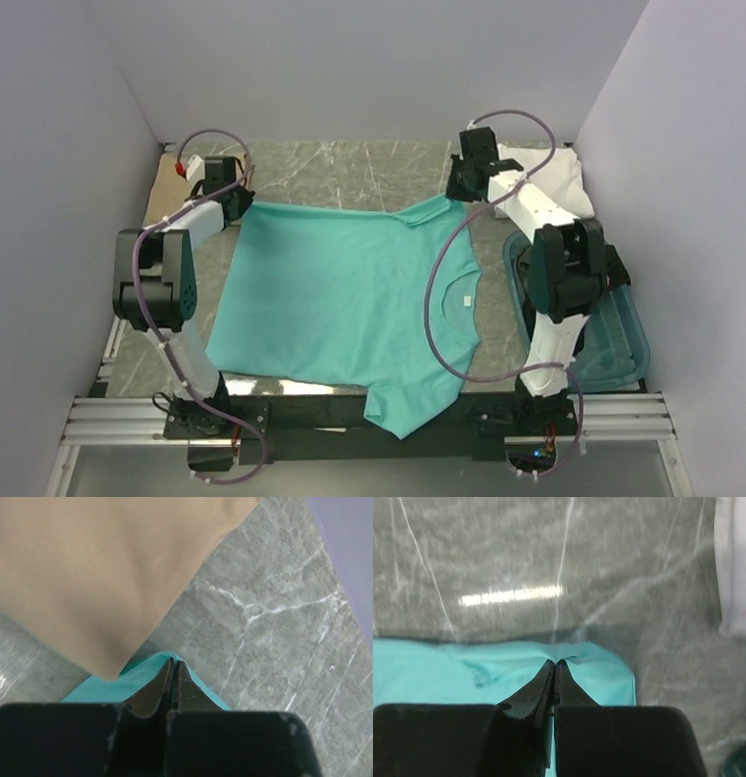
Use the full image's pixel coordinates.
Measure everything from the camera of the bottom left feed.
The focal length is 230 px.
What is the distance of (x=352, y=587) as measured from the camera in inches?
12.92

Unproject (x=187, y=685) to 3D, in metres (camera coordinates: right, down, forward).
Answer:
(0.001, 0.021, 0.100)

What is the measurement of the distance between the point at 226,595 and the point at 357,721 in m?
0.39

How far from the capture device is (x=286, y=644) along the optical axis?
291 millimetres

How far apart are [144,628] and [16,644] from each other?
89mm

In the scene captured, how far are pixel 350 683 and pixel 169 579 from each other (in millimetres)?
388

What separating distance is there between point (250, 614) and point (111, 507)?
0.17m

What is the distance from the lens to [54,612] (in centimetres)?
13.4

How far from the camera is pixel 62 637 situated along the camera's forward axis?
139 millimetres

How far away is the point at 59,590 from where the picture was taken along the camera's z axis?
0.13 metres

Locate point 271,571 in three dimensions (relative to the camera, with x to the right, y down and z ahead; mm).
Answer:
(98, -76, 260)

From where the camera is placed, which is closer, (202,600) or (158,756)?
(158,756)

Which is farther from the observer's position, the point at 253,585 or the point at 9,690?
the point at 253,585

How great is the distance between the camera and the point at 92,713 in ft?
0.11

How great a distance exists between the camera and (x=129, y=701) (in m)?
0.08

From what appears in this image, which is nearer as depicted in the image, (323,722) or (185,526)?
(185,526)

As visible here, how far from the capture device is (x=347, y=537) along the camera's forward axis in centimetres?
28.0
